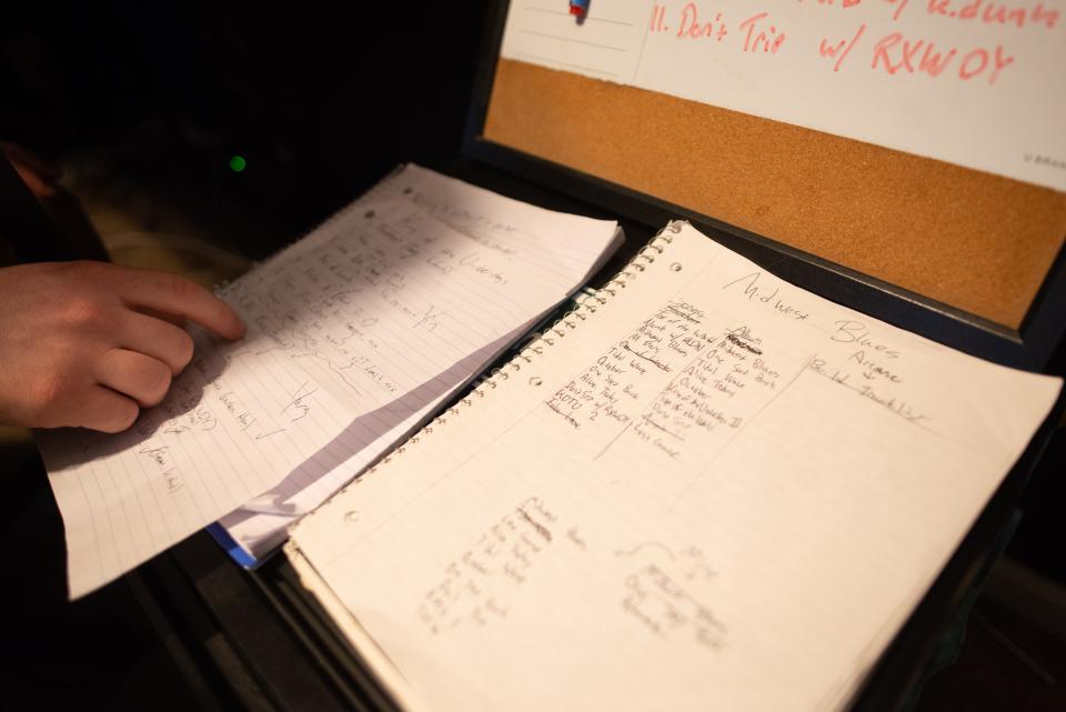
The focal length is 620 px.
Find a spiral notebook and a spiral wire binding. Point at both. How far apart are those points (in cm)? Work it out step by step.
Spiral notebook: pixel (318, 370), depth ≈ 26.3 cm
Spiral wire binding: pixel (535, 343), depth ≈ 24.0 cm
Gap across the image ≈ 9.3 cm
Depth gap = 26.3 - 24.0 = 2.3 cm
Distance = √(gap across the image² + depth gap²) = √(9.3² + 2.3²) = 9.6 cm
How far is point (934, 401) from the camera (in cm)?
19.5
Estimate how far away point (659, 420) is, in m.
0.208
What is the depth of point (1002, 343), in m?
0.206
